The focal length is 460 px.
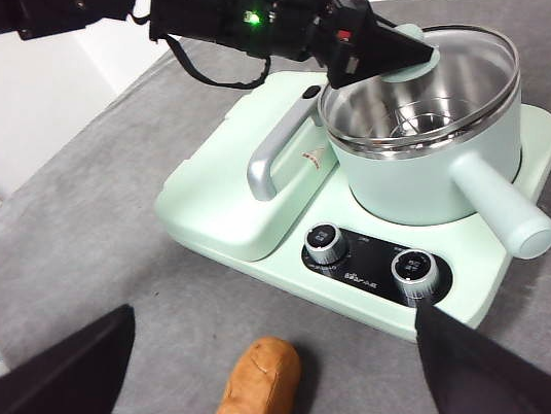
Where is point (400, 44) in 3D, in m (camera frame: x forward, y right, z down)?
(0.351, 0.094, -0.122)

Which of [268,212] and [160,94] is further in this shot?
[160,94]

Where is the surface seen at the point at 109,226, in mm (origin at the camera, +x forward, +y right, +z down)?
(682, -244, 28)

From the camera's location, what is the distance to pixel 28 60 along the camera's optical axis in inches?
54.23

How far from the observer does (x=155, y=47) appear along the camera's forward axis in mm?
1290

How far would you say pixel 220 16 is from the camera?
0.317 metres

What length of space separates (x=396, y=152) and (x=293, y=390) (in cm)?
21.5

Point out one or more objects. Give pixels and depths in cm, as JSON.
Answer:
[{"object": "potato", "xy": [258, 394], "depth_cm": 36.5}]

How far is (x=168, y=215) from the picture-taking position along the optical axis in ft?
1.645

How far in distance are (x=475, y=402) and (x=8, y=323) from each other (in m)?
0.667

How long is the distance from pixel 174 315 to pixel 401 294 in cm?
26.7

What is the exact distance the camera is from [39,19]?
0.945ft

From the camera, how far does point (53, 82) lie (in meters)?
1.449

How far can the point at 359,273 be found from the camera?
392 millimetres

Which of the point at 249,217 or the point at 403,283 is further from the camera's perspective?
the point at 249,217

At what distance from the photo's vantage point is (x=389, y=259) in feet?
1.275

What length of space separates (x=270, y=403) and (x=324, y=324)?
9.9cm

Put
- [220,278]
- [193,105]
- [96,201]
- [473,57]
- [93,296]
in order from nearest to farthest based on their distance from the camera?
[473,57] → [220,278] → [93,296] → [96,201] → [193,105]
